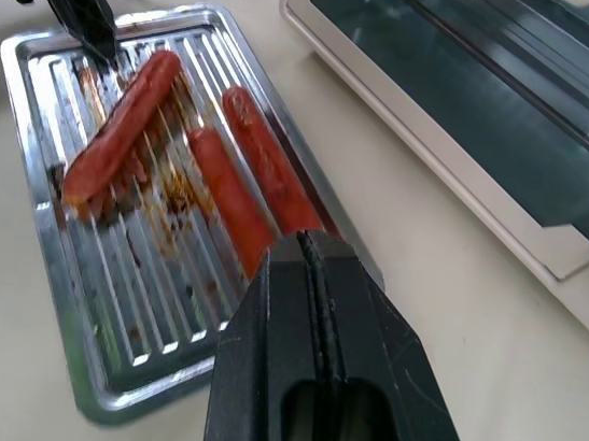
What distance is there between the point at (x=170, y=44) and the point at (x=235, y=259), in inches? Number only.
6.7
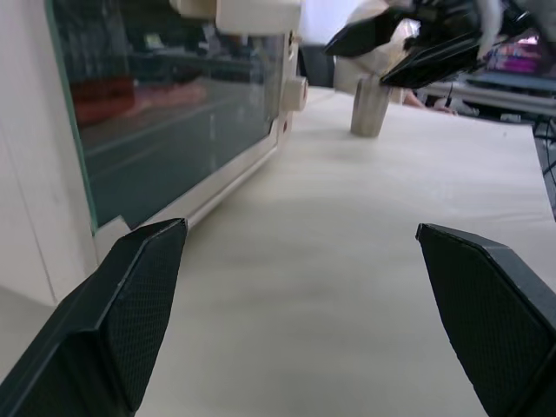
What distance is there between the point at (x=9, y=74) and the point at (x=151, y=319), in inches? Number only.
3.5
